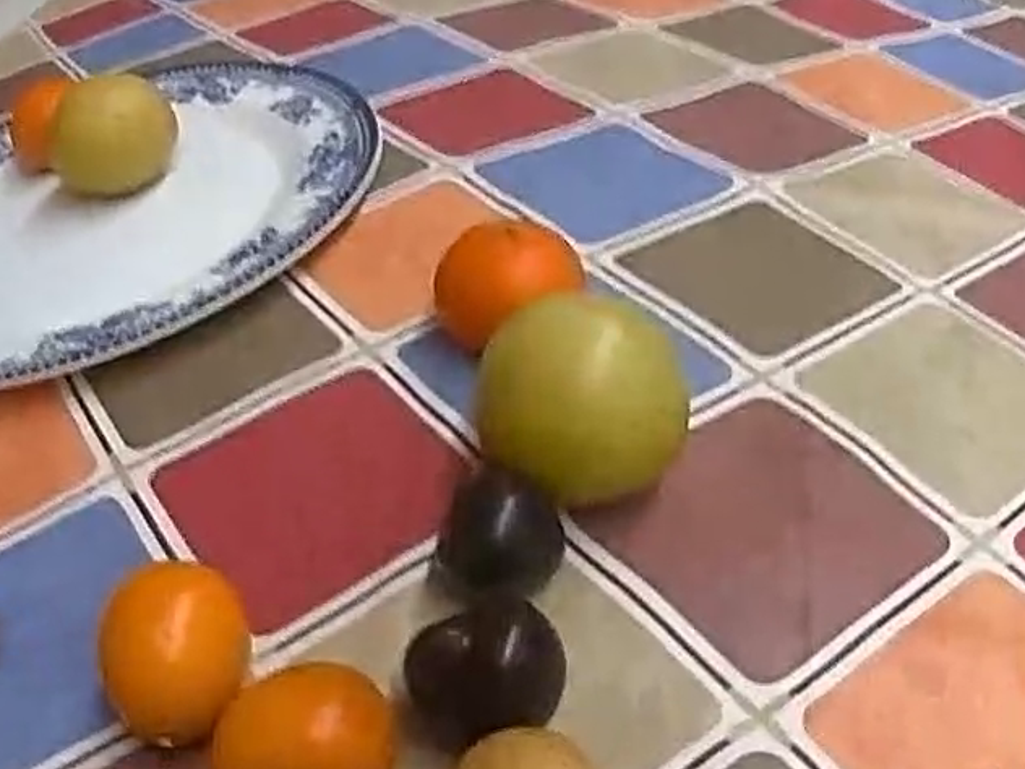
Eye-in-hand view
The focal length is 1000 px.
Which way could the tangerine at (172,636) slide in the image and risk hitting the larger yellow-green fruit at (578,386), left or right? -> right
Viewing this photo upside down, on which side of the tangerine at (172,636) does the larger yellow-green fruit at (578,386) appear: left or right? -> left
